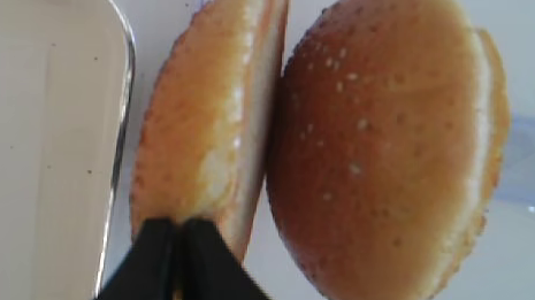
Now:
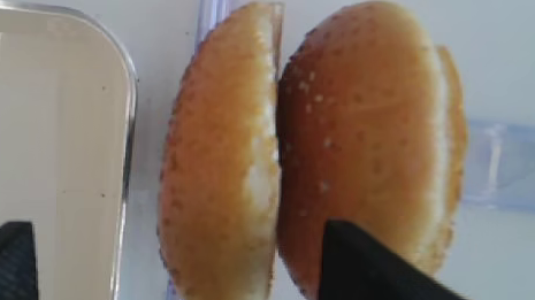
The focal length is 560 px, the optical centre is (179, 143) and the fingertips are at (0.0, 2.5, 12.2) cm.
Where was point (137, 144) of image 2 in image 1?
[131, 120]
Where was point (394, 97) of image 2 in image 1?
[438, 78]
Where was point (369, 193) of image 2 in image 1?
[407, 178]
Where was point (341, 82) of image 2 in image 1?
[378, 60]
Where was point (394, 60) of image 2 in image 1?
[438, 40]
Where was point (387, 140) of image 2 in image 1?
[429, 123]
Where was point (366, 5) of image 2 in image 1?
out of view
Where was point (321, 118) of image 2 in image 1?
[355, 98]
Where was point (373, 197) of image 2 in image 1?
[410, 181]
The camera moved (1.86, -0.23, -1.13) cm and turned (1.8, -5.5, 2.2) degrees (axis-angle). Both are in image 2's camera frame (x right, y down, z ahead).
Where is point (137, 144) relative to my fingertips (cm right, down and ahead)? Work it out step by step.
Same point in image 1: (131, 120)
Lens distortion: small
Corrected for the turn = (131, 120) rotated by (-1.8, 5.5, -2.2) degrees = (184, 138)
Disparity in x = 184 - 137 = 47 px
Pixels from centre = 184 - 179 = 5 px
Depth = (focal length * move right - pixels from centre * move ahead) / disparity = (560 * 1.86 - 5 * (-1.13)) / 47 = (1041.6 - (-5.65)) / 47 = 1047.25 / 47 = 22.3 cm
Right of the camera = (x - centre x) * depth / focal length = (137 - 179) * 22.3 / 560 = -1.7 cm
Down from the camera = (y - centre y) * depth / focal length = (144 - 143) * 22.3 / 560 = 0.0 cm
From the fingertips = (right, down, depth) - fingertips = (-1.7, 0.0, 22.3) - (0.0, 2.5, 12.2) = (-1.7, -2.5, 10.1) cm
Between the fingers? no
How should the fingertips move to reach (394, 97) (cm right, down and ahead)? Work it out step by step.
Same point in image 1: (438, 78)
Lens distortion: small
Corrected for the turn = (438, 78) rotated by (-1.8, 5.5, -2.2) degrees = (503, 82)
Disparity in x = 503 - 394 = 109 px
Pixels from centre = 503 - 179 = 324 px
Depth = (focal length * move right - pixels from centre * move ahead) / disparity = (560 * 1.86 - 324 * (-1.13)) / 109 = (1041.6 - (-366.12)) / 109 = 1407.72 / 109 = 12.9 cm
Right of the camera = (x - centre x) * depth / focal length = (394 - 179) * 12.9 / 560 = 5.0 cm
Down from the camera = (y - centre y) * depth / focal length = (97 - 143) * 12.9 / 560 = -1.1 cm
From the fingertips = (right, down, depth) - fingertips = (5.0, -1.1, 12.9) - (0.0, 2.5, 12.2) = (5.0, -3.6, 0.7) cm
Between the fingers? no
